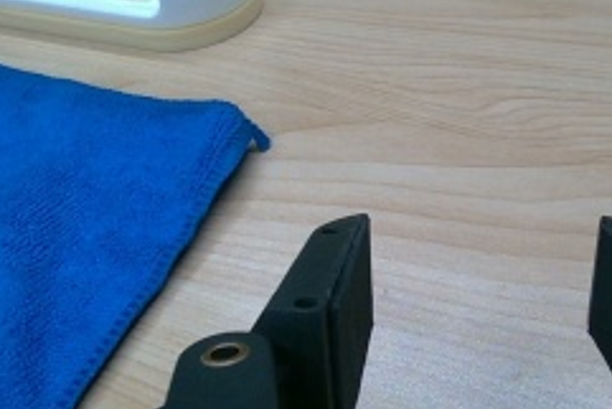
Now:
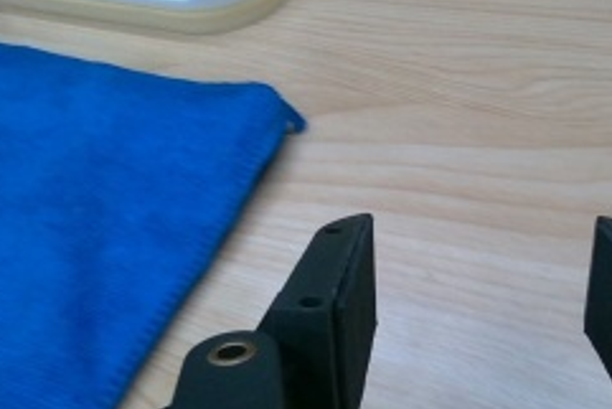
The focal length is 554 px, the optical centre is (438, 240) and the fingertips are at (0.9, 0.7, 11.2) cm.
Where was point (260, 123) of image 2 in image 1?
[222, 140]
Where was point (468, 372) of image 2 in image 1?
[420, 390]
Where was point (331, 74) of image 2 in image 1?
[295, 93]
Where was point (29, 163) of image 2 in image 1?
out of view
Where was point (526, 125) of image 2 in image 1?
[488, 144]
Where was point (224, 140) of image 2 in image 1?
[185, 158]
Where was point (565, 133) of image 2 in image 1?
[525, 152]
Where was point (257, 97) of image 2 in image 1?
[220, 115]
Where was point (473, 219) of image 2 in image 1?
[431, 237]
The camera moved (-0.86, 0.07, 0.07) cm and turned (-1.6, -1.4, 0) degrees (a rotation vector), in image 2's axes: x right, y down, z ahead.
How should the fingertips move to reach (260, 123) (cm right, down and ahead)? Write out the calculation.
Same point in image 1: (222, 140)
Lens distortion: small
With the camera's turn undone = (222, 140) rotated by (1.6, 1.4, 0) degrees = (236, 125)
Parallax in x = 236 − 260 = -24 px
Pixels from centre = 236 − 438 = -202 px
Depth = (focal length × move right − pixels from centre × move ahead) / parallax = (554 × (-0.86) − (-202) × 0.07) / (-24) = (-476.44 − (-14.14)) / (-24) = -462.3 / (-24) = 19.3 cm
Right of the camera = (x − centre x) × depth / focal length = (260 − 438) × 19.3 / 554 = -6.2 cm
Down from the camera = (y − centre y) × depth / focal length = (123 − 240) × 19.3 / 554 = -4.1 cm
Offset = (right, down, depth) − fingertips = (-6.2, -4.1, 19.3) − (0.9, 0.7, 11.2) = (-7.1, -4.8, 8.1) cm
Would the fingertips close on that exact spot? no
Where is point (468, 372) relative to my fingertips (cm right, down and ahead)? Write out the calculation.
Same point in image 1: (420, 390)
Lens distortion: small
With the camera's turn undone = (420, 390) rotated by (1.6, 1.4, 0) degrees = (434, 373)
Parallax in x = 434 − 468 = -34 px
Pixels from centre = 434 − 438 = -4 px
Depth = (focal length × move right − pixels from centre × move ahead) / parallax = (554 × (-0.86) − (-4) × 0.07) / (-34) = (-476.44 − (-0.28)) / (-34) = -476.16 / (-34) = 14.0 cm
Right of the camera = (x − centre x) × depth / focal length = (468 − 438) × 14.0 / 554 = 0.8 cm
Down from the camera = (y − centre y) × depth / focal length = (372 − 240) × 14.0 / 554 = 3.3 cm
Offset = (right, down, depth) − fingertips = (0.8, 3.3, 14.0) − (0.9, 0.7, 11.2) = (-0.1, 2.6, 2.8) cm
Would the fingertips close on that exact spot? no
